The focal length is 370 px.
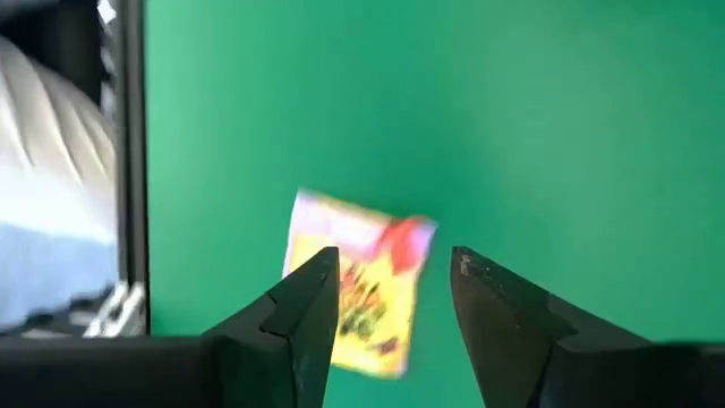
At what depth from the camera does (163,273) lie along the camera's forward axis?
0.228 meters

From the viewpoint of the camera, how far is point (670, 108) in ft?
0.514

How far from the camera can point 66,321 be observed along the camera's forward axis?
1.245 ft

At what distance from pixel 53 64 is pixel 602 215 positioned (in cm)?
68.3

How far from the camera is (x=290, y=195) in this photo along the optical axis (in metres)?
0.202

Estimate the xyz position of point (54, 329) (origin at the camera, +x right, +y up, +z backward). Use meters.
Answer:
(-0.303, -0.126, -0.361)

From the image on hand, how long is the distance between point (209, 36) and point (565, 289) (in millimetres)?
229

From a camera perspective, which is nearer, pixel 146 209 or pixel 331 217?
pixel 331 217

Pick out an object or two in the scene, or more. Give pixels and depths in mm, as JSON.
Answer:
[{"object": "yellow candy packet", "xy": [361, 297], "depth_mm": 186}]

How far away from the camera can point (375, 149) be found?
0.189m

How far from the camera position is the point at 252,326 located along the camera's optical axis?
0.061m

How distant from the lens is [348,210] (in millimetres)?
193

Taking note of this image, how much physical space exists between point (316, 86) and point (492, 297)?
0.149m

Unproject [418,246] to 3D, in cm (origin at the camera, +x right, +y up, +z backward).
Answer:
(2.7, -2.2, -18.0)

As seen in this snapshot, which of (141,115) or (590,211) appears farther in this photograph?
(141,115)

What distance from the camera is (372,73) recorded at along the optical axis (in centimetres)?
18.6

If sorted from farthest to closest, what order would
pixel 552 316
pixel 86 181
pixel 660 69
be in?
pixel 86 181 → pixel 660 69 → pixel 552 316

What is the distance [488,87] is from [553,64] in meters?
0.029
